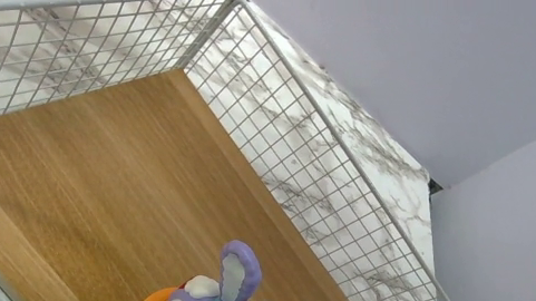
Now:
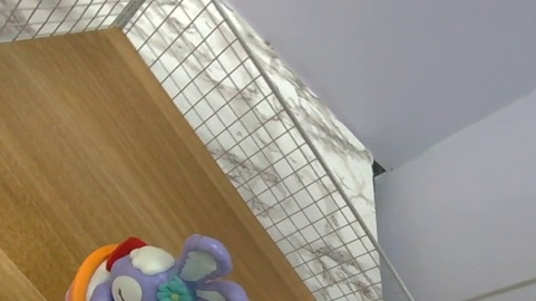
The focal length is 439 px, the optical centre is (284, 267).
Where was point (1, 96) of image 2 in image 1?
[75, 146]
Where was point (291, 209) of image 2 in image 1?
[345, 239]
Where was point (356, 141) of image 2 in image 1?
[411, 159]
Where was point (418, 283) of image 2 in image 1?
out of view
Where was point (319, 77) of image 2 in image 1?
[373, 99]
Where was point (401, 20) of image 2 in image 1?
[460, 40]
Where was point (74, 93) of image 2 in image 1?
[138, 137]
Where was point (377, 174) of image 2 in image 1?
[433, 192]
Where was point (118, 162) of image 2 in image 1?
[178, 201]
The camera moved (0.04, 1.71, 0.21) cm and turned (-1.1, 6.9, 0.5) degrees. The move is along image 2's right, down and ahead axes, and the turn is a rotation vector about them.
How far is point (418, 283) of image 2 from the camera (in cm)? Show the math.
Match in image 1: out of view, so can't triangulate
Depth by eye: about 53.2 cm
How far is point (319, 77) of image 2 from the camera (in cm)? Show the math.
Match in image 1: (373, 99)
Lens distortion: small
Corrected for the turn = (373, 99) rotated by (1.1, -6.9, -0.5) degrees = (318, 92)
Parallax in y = 92 - 77 = 15 px
Pixels from centre = 92 - 267 = -175 px
Depth = (focal length * move down - pixels from centre * move ahead) / parallax = (439 * 1.71 - (-175) * 0.21) / 15 = (750.69 - (-36.75)) / 15 = 787.44 / 15 = 52.5 cm
